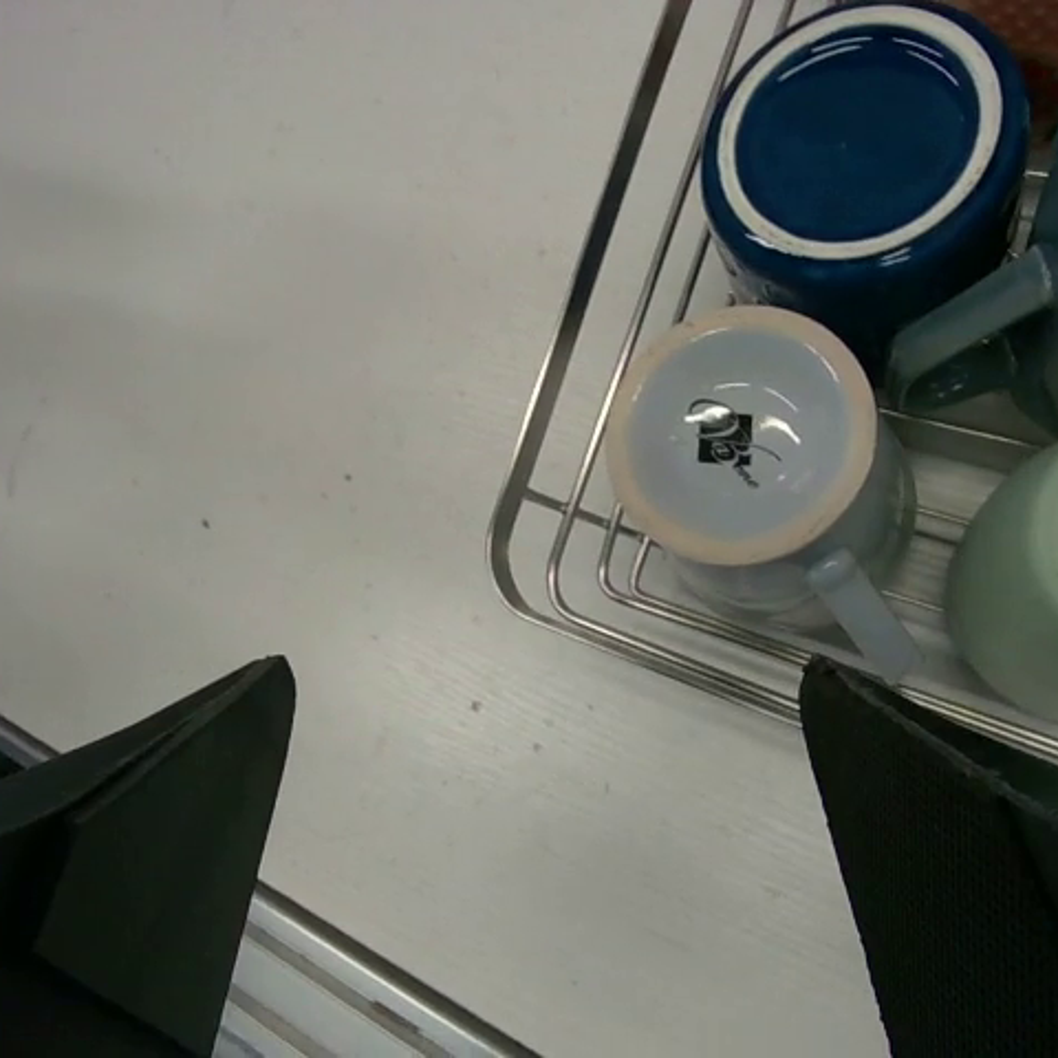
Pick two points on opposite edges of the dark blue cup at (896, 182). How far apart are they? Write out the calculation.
Real span ~ 8.6 cm
Edges: (729, 84), (1006, 247)
Span in the image = sqrt((1006 - 729)**2 + (247 - 84)**2) = 321 px
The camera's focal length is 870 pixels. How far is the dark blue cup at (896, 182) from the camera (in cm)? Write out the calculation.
Depth = focal length * real span / span in the image = 870 * 8.6 / 321 = 23.3 cm
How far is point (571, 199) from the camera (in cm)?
37.6
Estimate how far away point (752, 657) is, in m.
0.33
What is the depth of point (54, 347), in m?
0.49
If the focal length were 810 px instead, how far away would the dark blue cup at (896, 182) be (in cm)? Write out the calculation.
Depth = focal length * real span / span in the image = 810 * 8.6 / 321 = 21.7 cm
